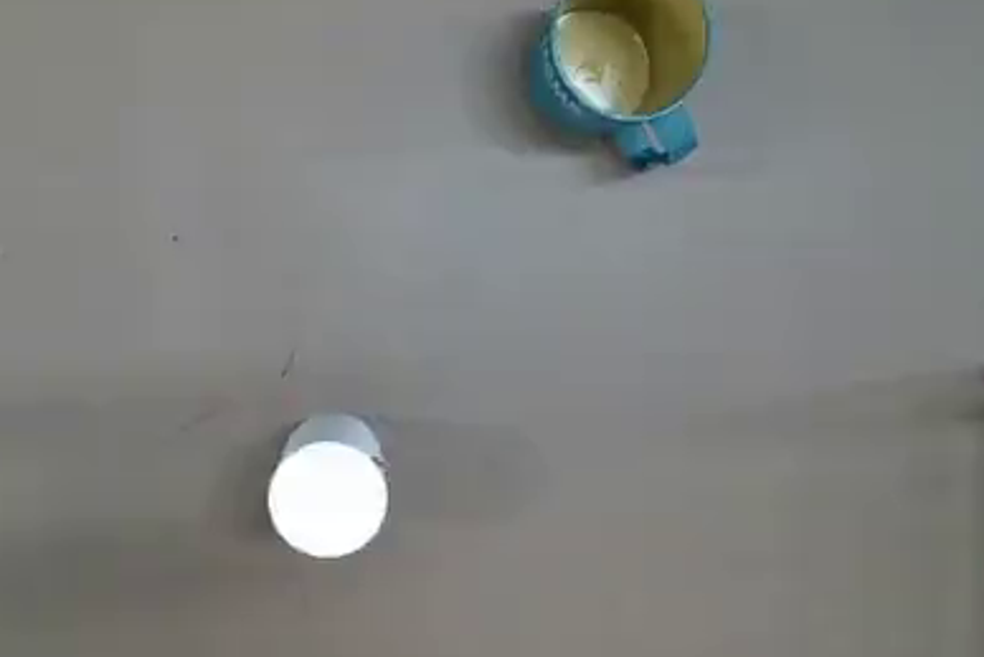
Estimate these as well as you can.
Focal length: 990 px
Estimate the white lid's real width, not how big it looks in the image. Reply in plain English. Something like 5.7 cm.
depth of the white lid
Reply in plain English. Approximately 48.2 cm.
